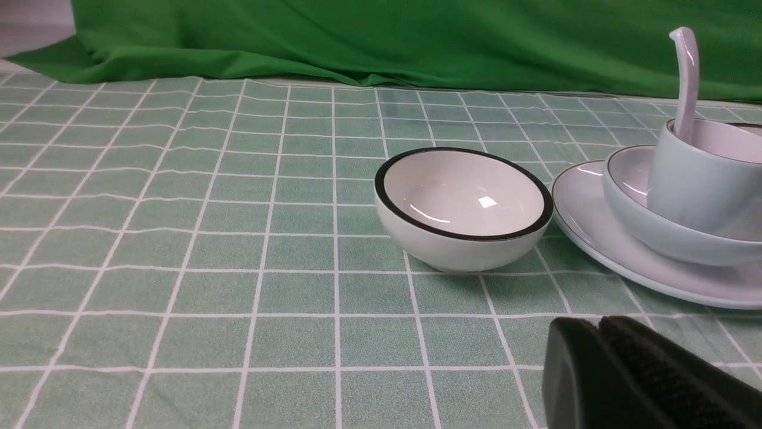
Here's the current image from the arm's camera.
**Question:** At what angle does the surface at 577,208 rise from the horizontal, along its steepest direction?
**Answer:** approximately 13 deg

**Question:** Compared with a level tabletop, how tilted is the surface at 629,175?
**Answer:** approximately 26 deg

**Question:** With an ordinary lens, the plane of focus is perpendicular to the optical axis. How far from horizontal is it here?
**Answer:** approximately 56 deg

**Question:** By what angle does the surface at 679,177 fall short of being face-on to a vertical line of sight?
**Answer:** approximately 83 deg

